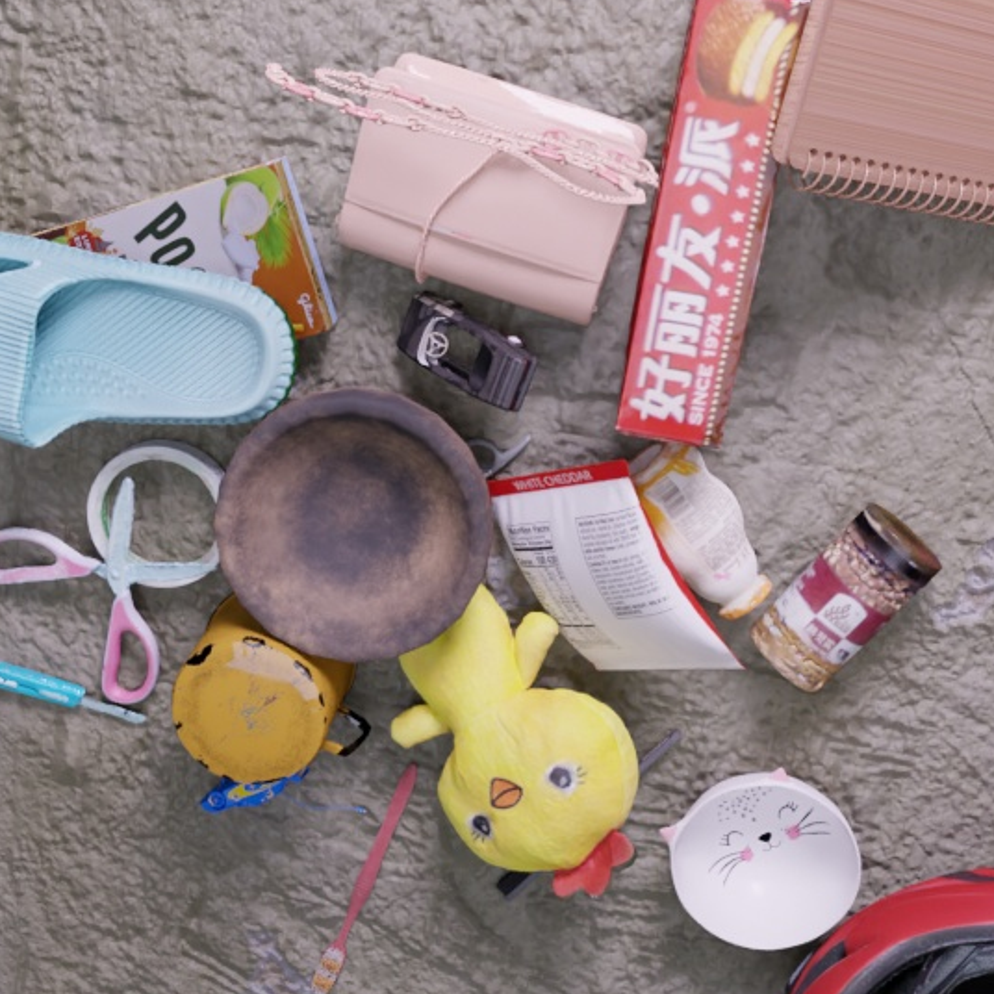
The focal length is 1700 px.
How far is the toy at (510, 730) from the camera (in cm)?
104.5
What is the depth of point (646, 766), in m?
1.088
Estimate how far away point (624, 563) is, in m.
0.974
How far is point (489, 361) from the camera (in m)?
0.965
